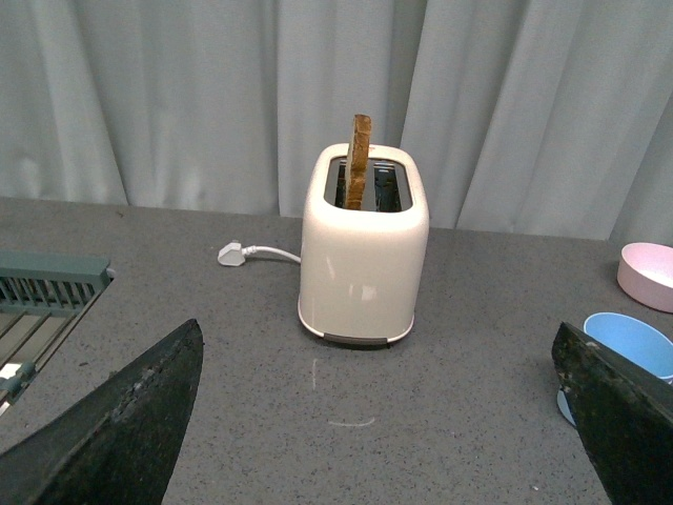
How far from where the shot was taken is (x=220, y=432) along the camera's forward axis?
384mm

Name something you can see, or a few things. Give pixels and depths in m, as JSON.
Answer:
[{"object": "blue cups", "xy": [634, 348], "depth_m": 0.404}, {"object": "grey-green rack", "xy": [42, 294], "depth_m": 0.581}]

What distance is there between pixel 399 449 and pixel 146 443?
347mm

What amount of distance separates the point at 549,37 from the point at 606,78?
110 millimetres

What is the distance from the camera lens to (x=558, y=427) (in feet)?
1.328

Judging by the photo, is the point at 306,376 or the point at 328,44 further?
the point at 328,44

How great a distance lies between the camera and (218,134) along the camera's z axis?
663 millimetres

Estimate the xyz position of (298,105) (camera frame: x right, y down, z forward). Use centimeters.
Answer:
(-5.6, -22.9, 62.7)

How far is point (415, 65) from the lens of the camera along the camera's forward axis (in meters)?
0.576

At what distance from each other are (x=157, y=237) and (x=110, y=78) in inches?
9.81

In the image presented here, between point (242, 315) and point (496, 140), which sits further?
point (496, 140)

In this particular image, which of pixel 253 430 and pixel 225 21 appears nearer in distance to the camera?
pixel 253 430

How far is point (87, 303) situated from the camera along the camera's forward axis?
20.62 inches

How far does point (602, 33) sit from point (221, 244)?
0.603 meters

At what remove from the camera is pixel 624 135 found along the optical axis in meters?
0.611

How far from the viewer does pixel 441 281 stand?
60.0 cm

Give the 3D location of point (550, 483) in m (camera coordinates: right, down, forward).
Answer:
(0.185, 0.194, 0.358)

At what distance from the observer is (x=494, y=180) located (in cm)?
65.5
